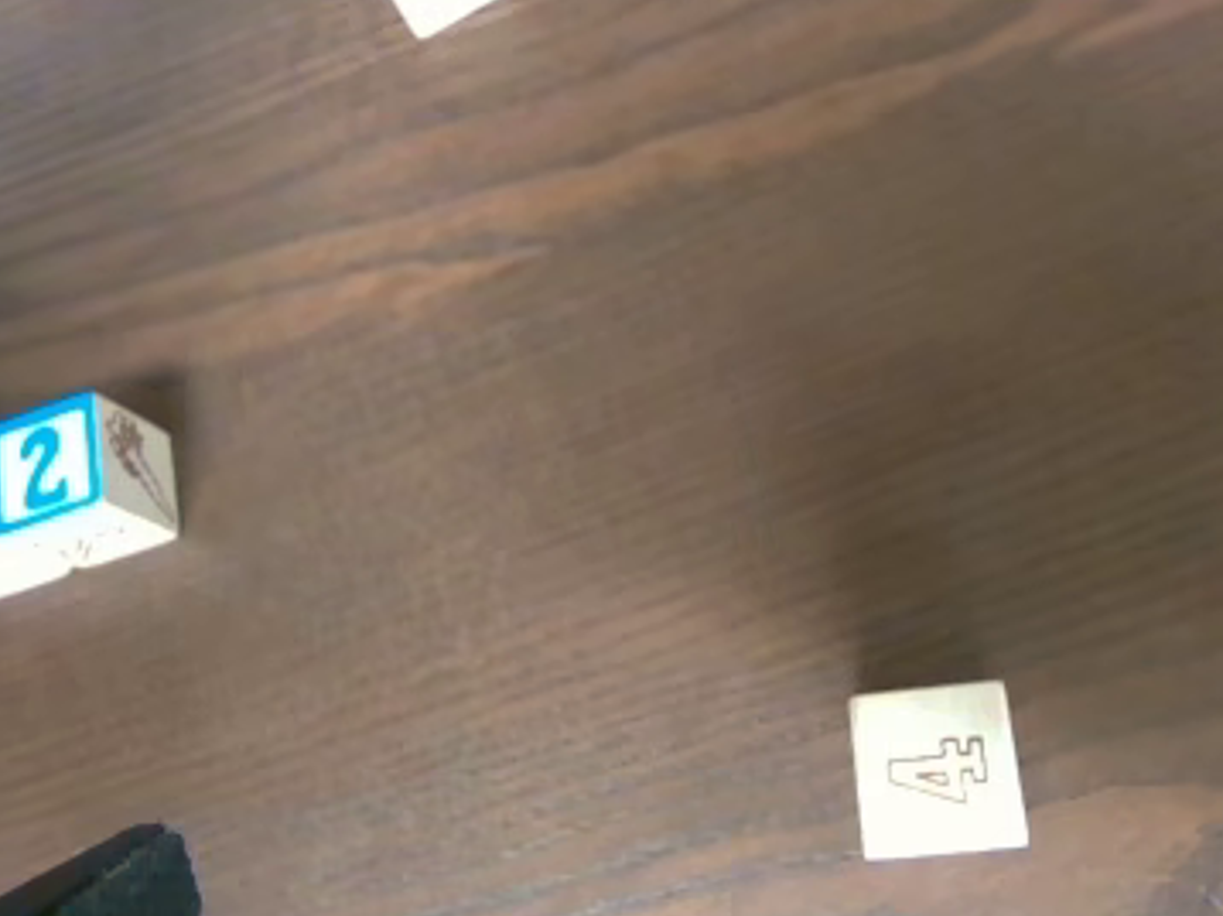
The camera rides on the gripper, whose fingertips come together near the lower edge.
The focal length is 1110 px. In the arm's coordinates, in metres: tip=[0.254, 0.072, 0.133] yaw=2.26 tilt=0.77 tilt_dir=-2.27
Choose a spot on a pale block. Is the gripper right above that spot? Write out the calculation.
Pale block: at (83, 490)
Spot straight below the gripper: (847, 896)
Gap right in the image ≈ -0.168 m
Gap up in the image ≈ 0.087 m
Image right, in the arm's axes = (cos(yaw), sin(yaw)) = (cos(2.26), sin(2.26)) = (-0.636, 0.772)
Image up, in the arm's axes = (-sin(yaw), cos(yaw)) = (-0.772, -0.636)
Move = gap right × image right + gap up × image up = -0.168 × (-0.636, 0.772) + 0.087 × (-0.772, -0.636) = (0.040, -0.185) m
Target = tip + move = (0.254, 0.072) + (0.040, -0.185) = (0.294, -0.113) m
Distance to move = √(0.040² + (-0.185)²) = 0.189 m
Lined up (within 0.02 m)? 0.189 ≥ 0.02, so no
